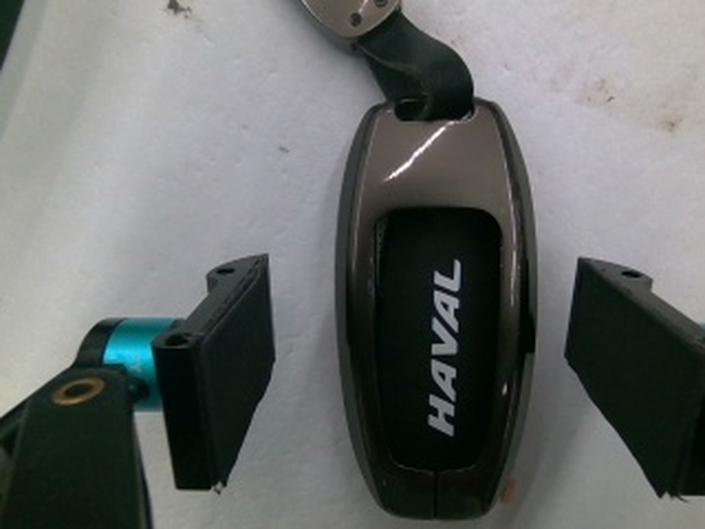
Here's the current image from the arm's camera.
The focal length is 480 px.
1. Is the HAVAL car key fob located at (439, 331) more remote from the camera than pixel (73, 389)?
Yes.
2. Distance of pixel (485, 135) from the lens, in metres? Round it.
Estimated at 0.09 metres.
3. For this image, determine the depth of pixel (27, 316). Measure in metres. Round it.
Roughly 0.13 metres.
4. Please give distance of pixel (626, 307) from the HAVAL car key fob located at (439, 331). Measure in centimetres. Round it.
Somewhere around 4 centimetres.
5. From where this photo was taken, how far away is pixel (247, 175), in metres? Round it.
About 0.12 metres from the camera.
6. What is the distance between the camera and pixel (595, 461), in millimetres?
Approximately 110 millimetres.
